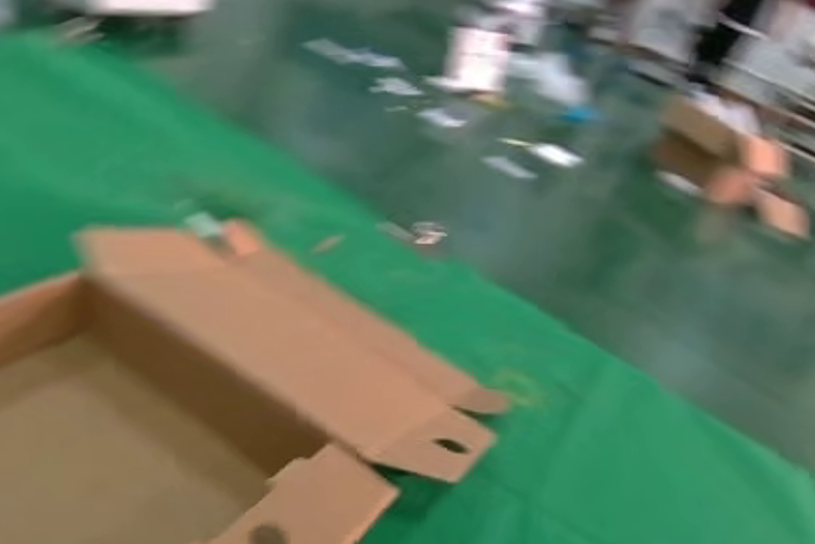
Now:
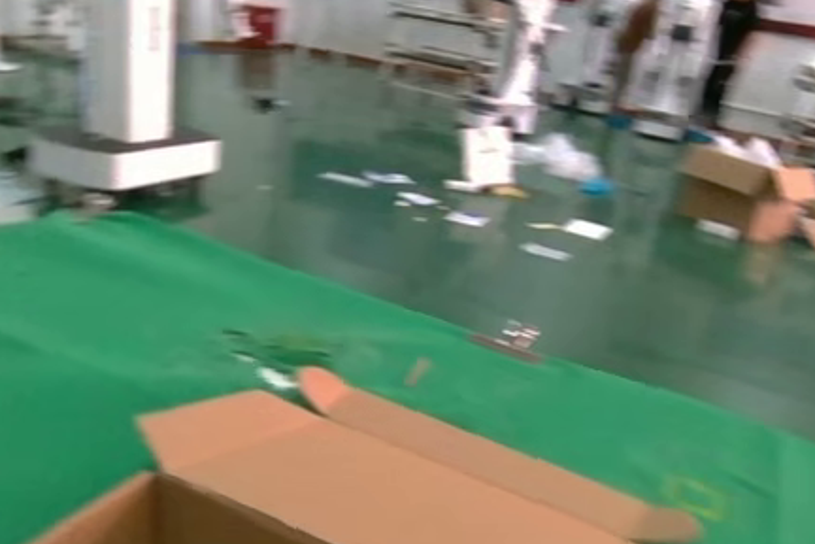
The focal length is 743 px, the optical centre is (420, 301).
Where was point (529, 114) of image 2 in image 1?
[535, 26]
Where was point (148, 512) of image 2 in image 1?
[76, 302]
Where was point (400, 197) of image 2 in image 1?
[378, 83]
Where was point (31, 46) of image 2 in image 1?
out of view
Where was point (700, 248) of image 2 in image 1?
[659, 197]
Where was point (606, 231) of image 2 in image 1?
[576, 160]
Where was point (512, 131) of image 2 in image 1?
[510, 39]
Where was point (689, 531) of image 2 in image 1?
[500, 409]
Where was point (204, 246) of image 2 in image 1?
[169, 93]
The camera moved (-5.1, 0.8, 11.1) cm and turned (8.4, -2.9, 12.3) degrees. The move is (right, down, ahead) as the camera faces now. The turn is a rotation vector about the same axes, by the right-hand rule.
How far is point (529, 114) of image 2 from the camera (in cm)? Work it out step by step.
Match in image 1: (535, 26)
Lens distortion: small
Without the rotation = (535, 26) rotated by (-8.4, 2.9, -12.3) degrees = (520, 121)
Parallax in x = 520 − 529 = -9 px, too small to triangulate
Depth ≈ 488.1 cm
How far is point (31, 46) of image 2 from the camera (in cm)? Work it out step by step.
Match in image 1: out of view, so can't triangulate
Depth ≈ 516.0 cm
